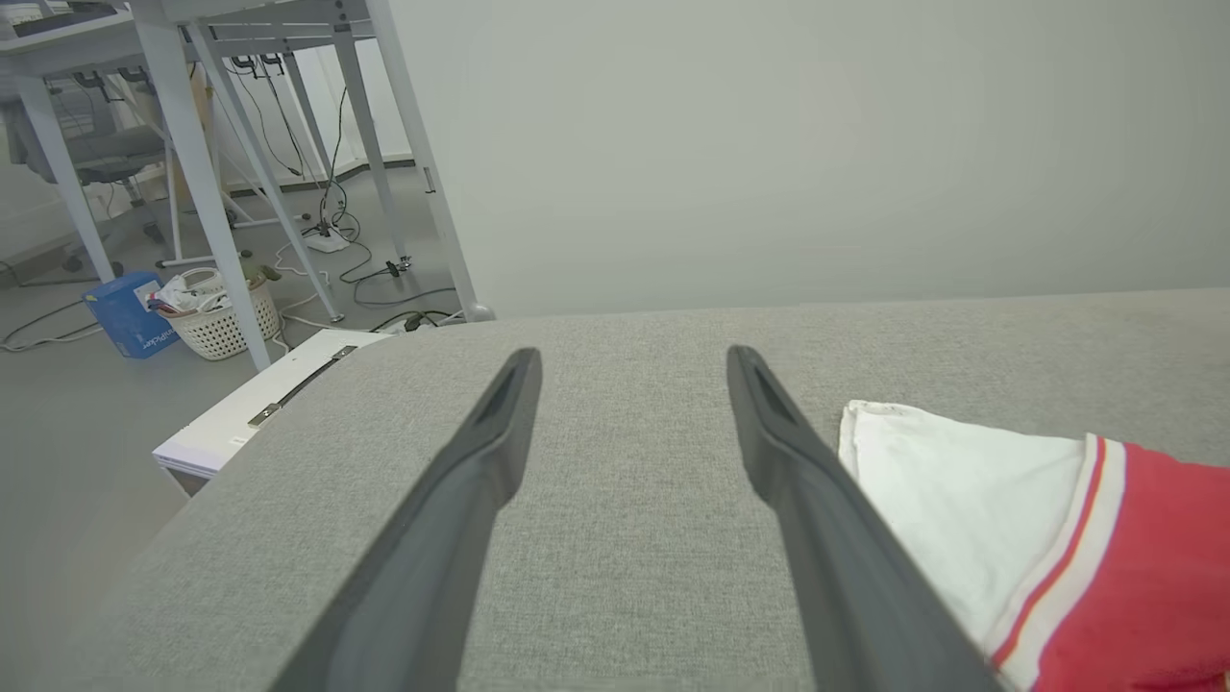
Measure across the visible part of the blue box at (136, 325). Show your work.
True span ≈ 21.7 cm
Opposite edges: (116, 278), (149, 355)
Span in the image = √((149 − 116)² + (355 − 278)²) = 84 px
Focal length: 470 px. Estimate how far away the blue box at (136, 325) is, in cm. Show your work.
Depth = focal length × true span ÷ span in the image = 470 × 21.7 ÷ 84 = 121.4 cm
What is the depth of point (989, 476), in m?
0.231
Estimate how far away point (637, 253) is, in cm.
64.1
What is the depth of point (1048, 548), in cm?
19.8
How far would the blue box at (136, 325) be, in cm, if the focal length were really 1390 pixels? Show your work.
Depth = focal length × true span ÷ span in the image = 1390 × 21.7 ÷ 84 = 359.1 cm
